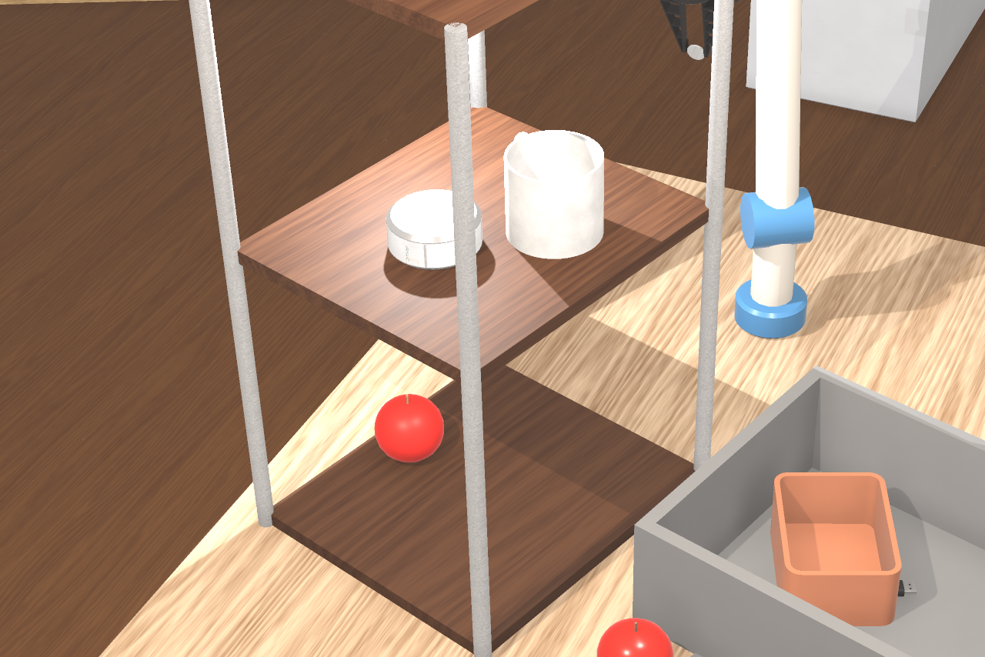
Query: Would a 0.2 m slot accommodate the mug widthwise? True or false?
Result: True.
Query: From this vantage point, how far off is the mug?
Result: 1.69 m.
